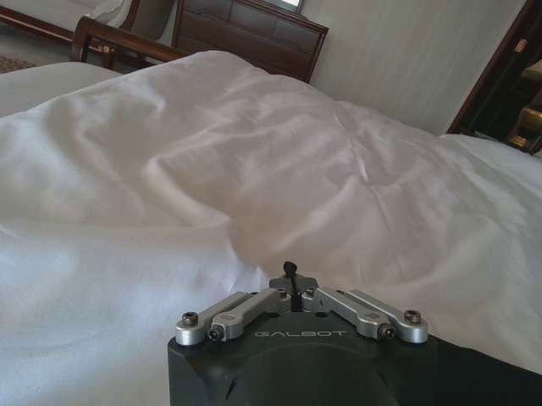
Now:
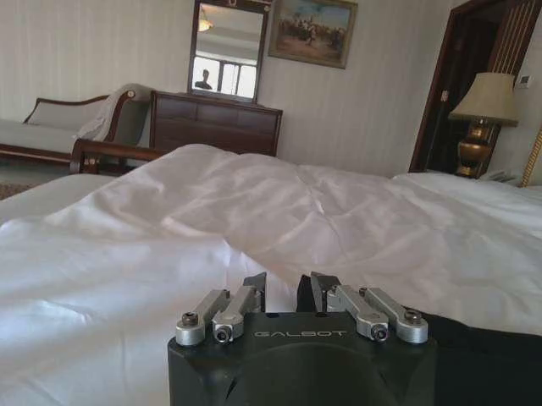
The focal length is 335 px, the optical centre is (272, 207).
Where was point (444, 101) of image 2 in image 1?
[517, 52]
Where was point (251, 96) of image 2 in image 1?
[295, 4]
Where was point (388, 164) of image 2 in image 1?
[429, 115]
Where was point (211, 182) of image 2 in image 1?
[229, 107]
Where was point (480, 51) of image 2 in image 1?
out of view
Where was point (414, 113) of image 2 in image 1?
[476, 61]
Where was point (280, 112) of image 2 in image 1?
[326, 29]
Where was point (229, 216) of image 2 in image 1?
[245, 167]
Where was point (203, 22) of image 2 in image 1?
out of view
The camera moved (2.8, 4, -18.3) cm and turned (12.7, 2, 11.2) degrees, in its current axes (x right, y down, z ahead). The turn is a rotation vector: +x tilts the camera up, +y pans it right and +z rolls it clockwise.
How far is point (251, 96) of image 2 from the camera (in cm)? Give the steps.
In image 1: (295, 4)
Lens distortion: small
Corrected for the turn = (295, 4) rotated by (-12.7, -2, -11.2) degrees = (252, 95)
Disparity in x = 252 - 251 = 1 px, too small to triangulate
Depth by eye ≈ 338.4 cm
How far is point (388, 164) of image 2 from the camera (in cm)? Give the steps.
In image 1: (429, 115)
Lens distortion: small
Corrected for the turn = (429, 115) rotated by (-12.7, -2, -11.2) degrees = (396, 166)
Disparity in x = 396 - 388 = 8 px, too small to triangulate
Depth by eye ≈ 374.3 cm
